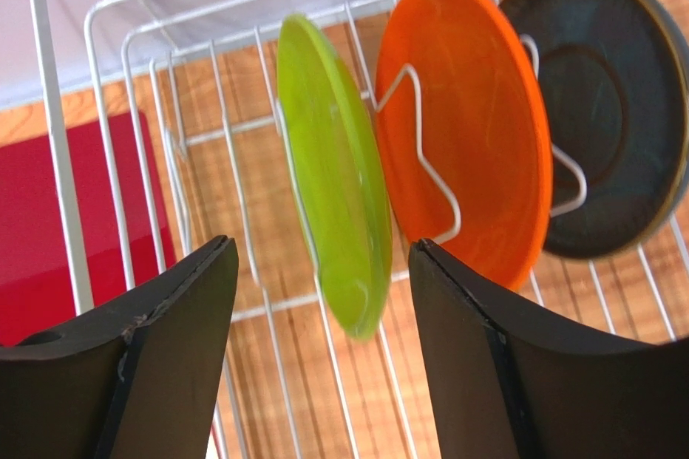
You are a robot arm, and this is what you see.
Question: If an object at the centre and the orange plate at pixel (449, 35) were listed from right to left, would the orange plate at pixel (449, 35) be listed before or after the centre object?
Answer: Before

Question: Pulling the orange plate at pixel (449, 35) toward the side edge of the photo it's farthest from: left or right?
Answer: Left

